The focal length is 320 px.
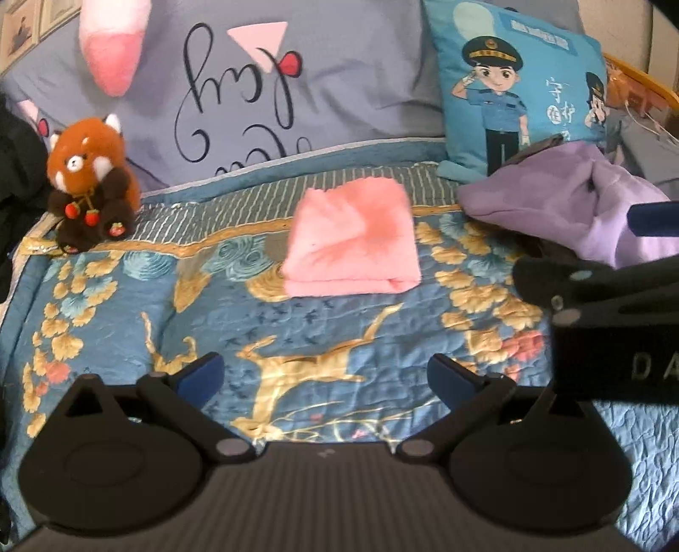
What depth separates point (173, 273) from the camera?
1.404 feet

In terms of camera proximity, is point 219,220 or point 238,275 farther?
point 219,220

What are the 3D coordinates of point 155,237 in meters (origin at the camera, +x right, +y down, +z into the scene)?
(-0.277, -0.066, 0.459)

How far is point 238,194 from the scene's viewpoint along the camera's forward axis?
19.43 inches

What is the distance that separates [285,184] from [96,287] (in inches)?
13.08

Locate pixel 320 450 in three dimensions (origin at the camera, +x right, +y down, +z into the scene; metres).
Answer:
(-0.001, 0.036, 0.059)

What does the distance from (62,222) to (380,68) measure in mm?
593

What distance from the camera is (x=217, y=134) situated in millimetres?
497

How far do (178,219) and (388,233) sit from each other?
1.196 ft

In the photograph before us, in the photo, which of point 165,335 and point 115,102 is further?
point 115,102

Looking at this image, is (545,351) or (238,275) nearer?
(545,351)

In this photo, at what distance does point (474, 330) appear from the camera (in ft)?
0.901

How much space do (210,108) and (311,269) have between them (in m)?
0.383

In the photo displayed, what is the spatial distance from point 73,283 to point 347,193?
440 mm

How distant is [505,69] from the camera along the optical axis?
34.9 cm

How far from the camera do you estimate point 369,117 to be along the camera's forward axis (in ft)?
1.597

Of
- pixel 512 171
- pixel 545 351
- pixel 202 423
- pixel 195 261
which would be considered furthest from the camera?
pixel 195 261

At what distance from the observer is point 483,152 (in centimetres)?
40.9

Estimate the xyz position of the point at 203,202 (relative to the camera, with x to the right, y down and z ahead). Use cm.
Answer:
(-21.5, -13.4, 52.0)

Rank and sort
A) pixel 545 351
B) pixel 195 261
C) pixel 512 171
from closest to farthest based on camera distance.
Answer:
1. pixel 545 351
2. pixel 512 171
3. pixel 195 261

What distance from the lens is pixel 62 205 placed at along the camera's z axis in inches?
14.60

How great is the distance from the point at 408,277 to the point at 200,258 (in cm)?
28.4

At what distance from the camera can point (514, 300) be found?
0.292m
